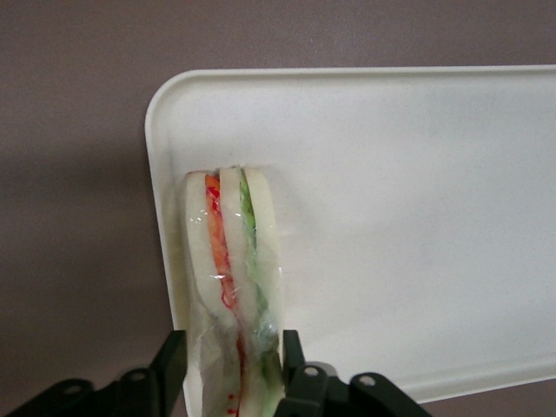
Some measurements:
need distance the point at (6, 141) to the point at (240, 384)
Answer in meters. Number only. 0.187
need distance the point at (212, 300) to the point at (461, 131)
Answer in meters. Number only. 0.207
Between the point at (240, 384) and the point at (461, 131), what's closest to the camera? point at (240, 384)
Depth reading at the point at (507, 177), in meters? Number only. 0.258
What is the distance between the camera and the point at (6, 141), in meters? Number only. 0.192
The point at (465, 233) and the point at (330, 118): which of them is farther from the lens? point at (465, 233)
